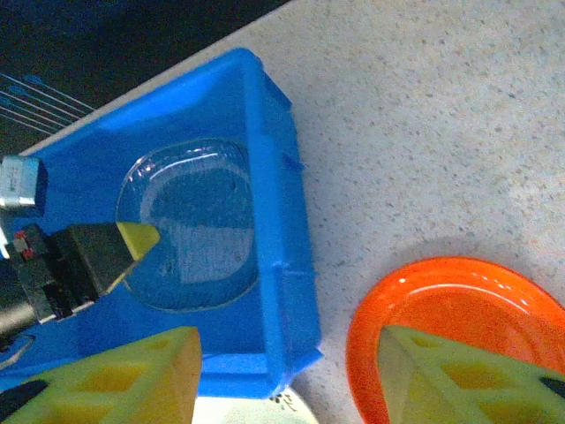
- Say how far the tool tip is from the orange plate located at 441,300. (Unit: inches) Tell me briefly.
- Something like 7.6 in.
